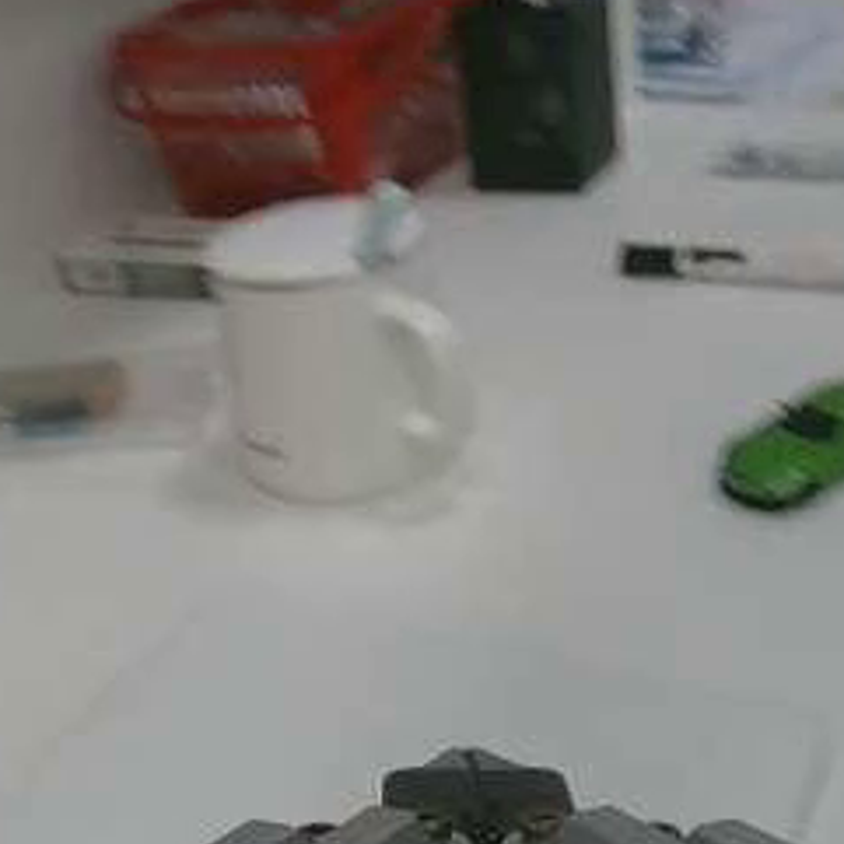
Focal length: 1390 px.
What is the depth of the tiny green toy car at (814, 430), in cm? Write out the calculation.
Physical span: about 3.4 cm
Edge pixels: (799, 400), (841, 480)
Span in pixels = sqrt((841 - 799)^2 + (480 - 400)^2) = 90 px
Depth = focal length * physical span / span in pixels = 1390 * 3.4 / 90 = 52.5 cm
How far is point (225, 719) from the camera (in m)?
0.41
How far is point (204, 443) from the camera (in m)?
0.60
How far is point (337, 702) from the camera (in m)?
0.42
